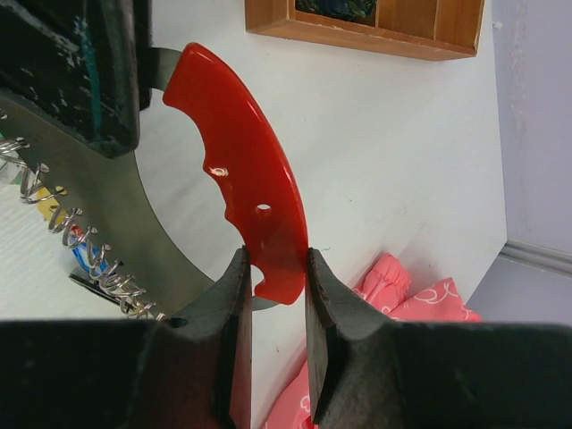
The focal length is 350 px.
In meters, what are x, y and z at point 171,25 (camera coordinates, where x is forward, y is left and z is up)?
(0.217, 0.072, 0.119)

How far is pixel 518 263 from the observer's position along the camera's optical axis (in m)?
0.71

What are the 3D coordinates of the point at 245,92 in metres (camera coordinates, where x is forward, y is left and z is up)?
(0.102, 0.012, 0.036)

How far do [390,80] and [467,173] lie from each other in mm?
245

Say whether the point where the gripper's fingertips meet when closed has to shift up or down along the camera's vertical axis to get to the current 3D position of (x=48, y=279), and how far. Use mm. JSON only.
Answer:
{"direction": "down", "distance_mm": 21}

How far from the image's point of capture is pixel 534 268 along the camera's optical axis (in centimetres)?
69.2

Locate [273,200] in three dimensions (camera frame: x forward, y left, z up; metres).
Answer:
(0.124, 0.005, 0.005)

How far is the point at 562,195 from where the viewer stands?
0.58m

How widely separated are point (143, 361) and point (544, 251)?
83.4 cm

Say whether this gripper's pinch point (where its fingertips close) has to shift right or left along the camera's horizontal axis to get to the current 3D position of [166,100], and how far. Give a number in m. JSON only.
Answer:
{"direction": "left", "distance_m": 0.034}

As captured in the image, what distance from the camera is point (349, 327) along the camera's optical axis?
0.07 meters

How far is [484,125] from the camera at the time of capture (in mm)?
522

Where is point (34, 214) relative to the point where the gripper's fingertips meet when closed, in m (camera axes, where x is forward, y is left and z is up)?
(0.045, 0.140, 0.018)

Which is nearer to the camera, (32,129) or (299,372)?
(32,129)

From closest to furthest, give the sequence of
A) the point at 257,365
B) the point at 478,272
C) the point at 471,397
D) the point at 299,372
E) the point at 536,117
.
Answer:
1. the point at 471,397
2. the point at 257,365
3. the point at 299,372
4. the point at 536,117
5. the point at 478,272

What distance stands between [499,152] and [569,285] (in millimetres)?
296

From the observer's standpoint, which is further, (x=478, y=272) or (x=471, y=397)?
(x=478, y=272)

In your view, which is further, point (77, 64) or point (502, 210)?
point (502, 210)

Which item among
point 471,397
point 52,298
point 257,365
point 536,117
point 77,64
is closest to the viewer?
point 471,397

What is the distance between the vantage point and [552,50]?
460 millimetres

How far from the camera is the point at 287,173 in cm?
11.8

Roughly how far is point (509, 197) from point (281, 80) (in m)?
0.57

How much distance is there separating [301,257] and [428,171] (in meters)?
0.36

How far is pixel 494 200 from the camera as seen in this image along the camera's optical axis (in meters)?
0.62

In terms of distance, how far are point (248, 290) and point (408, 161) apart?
1.170ft

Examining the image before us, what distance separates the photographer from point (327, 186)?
0.34m

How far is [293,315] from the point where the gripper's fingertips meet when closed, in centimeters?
21.8
